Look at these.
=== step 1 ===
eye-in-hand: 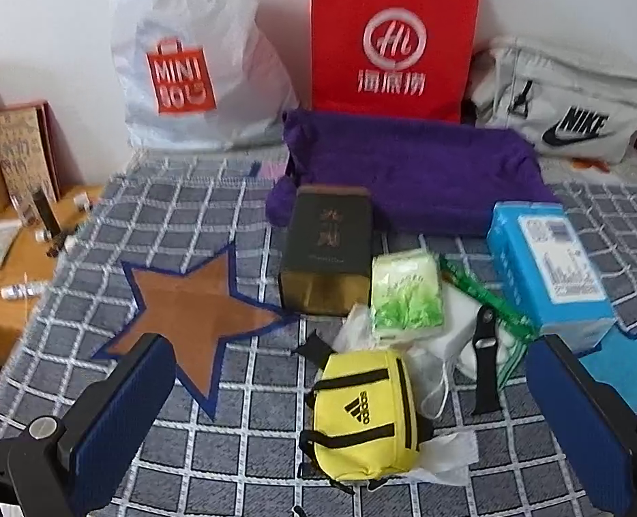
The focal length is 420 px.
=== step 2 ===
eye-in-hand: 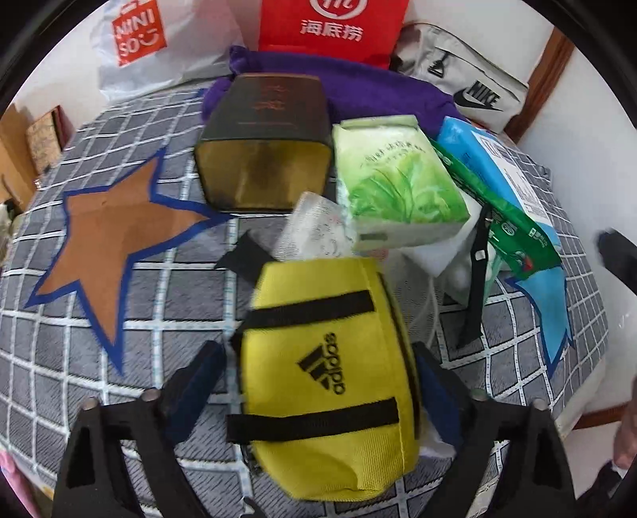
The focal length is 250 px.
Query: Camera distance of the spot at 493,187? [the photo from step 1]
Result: 20.4 in.
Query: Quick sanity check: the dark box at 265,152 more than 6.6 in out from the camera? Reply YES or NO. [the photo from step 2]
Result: NO.
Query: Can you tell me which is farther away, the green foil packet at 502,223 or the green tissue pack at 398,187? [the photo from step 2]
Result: The green foil packet.
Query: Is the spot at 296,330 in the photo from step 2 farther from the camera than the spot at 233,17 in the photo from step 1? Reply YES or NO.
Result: NO.
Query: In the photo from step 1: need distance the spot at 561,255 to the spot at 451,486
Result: 9.4 in.
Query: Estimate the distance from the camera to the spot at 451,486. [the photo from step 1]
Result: 10.8 in.
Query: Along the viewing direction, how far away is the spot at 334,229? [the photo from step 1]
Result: 14.9 in.
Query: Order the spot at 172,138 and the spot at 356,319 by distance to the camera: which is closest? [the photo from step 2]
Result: The spot at 356,319.
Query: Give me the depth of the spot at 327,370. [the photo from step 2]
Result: 3.6 in.
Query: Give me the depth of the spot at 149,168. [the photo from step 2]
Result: 6.5 in.
